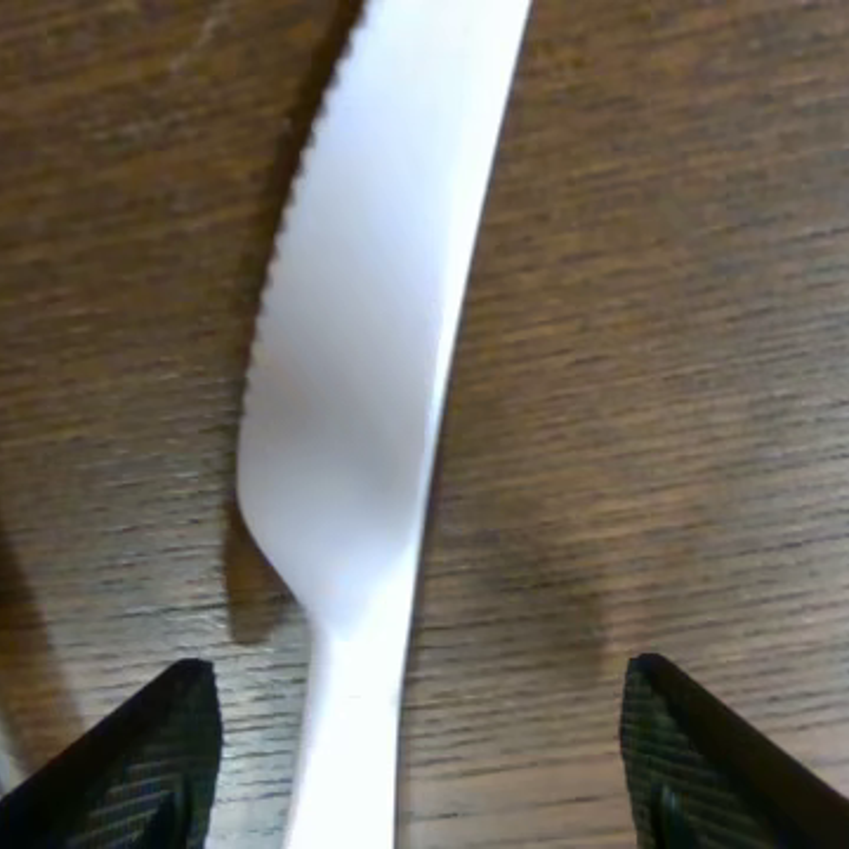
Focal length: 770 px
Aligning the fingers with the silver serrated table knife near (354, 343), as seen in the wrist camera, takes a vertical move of four centimetres up.
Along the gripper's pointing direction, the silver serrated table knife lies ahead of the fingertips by one centimetre.
